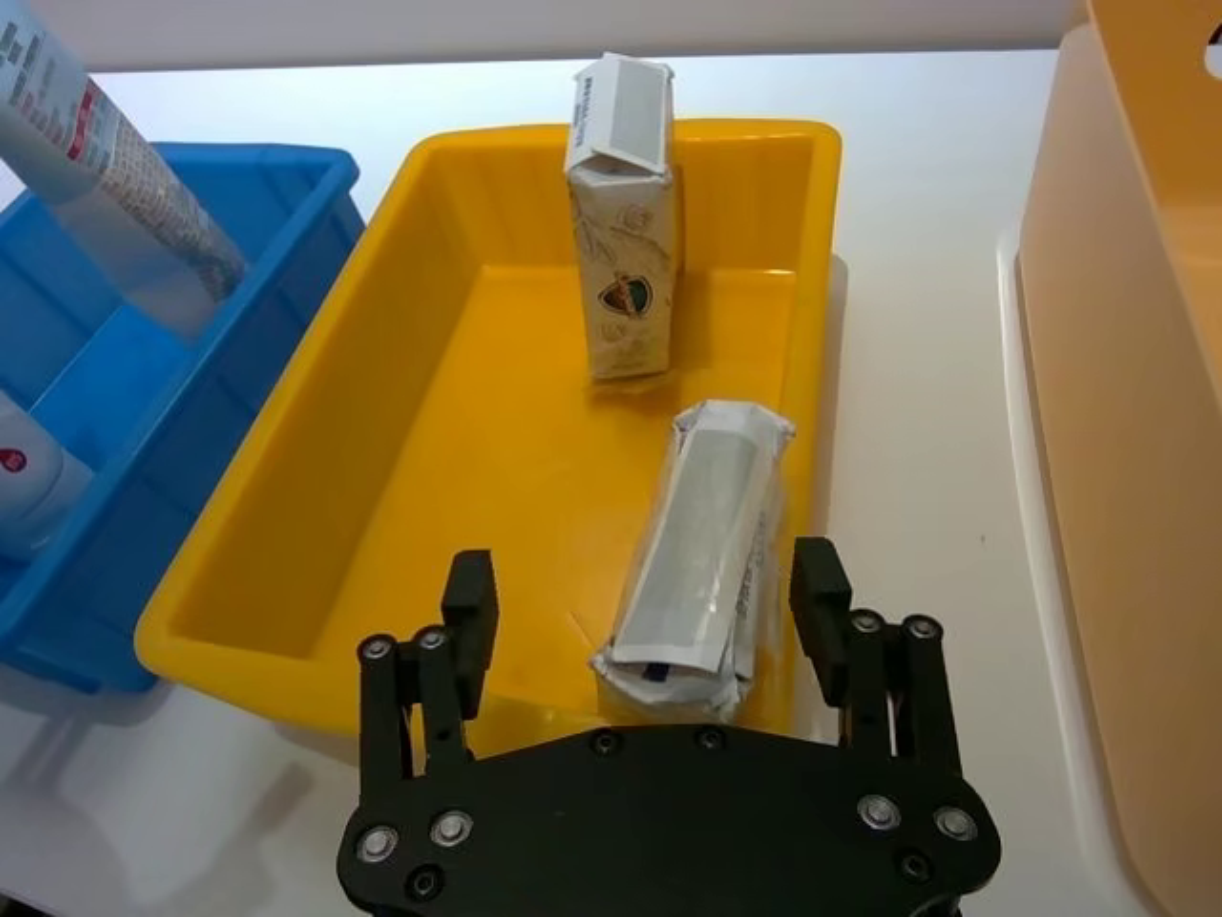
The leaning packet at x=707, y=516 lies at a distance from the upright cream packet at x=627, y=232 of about 13.0cm.
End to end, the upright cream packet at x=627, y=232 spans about 12.0cm.
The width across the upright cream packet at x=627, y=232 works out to 3.5cm.
